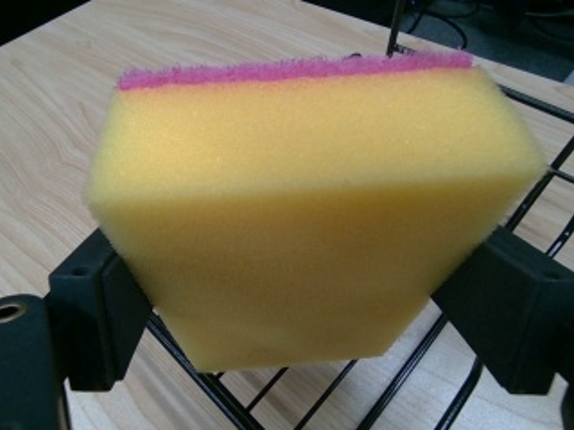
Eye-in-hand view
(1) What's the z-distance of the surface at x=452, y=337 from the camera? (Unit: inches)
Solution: Its depth is about 7.6 in.
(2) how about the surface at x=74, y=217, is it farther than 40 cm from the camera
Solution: No.
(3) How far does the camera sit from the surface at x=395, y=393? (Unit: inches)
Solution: I'd estimate 7.0 in.
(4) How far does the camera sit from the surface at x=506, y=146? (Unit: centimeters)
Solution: 5.2 cm from the camera.
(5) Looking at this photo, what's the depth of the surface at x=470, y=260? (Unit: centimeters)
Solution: Maybe 8.0 cm.
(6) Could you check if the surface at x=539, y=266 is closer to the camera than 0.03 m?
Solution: No.
